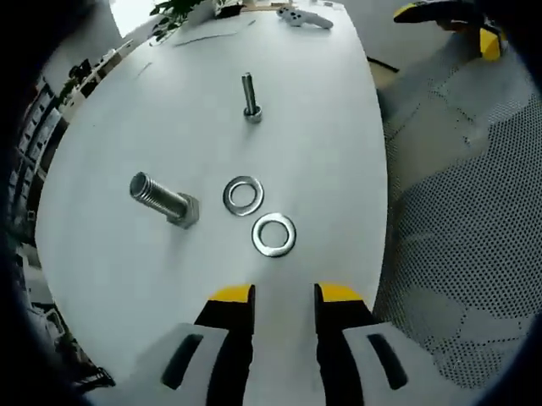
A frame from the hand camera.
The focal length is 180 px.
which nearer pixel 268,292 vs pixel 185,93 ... Pixel 268,292
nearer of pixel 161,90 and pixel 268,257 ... Pixel 268,257
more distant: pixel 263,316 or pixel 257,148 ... Pixel 257,148
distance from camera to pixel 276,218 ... 5.9 inches
